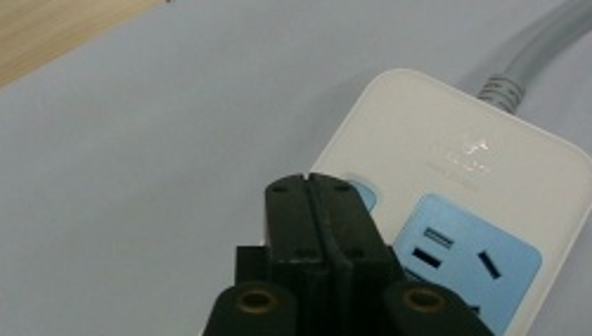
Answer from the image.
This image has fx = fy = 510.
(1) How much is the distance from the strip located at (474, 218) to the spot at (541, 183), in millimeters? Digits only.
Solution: 21
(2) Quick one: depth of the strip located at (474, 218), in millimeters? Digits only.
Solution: 142
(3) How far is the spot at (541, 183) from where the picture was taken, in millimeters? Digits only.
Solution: 144
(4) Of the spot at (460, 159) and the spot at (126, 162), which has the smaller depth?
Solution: spot at (460, 159)
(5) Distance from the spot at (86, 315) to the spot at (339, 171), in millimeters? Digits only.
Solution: 101
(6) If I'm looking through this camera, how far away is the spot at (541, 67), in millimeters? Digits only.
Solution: 190
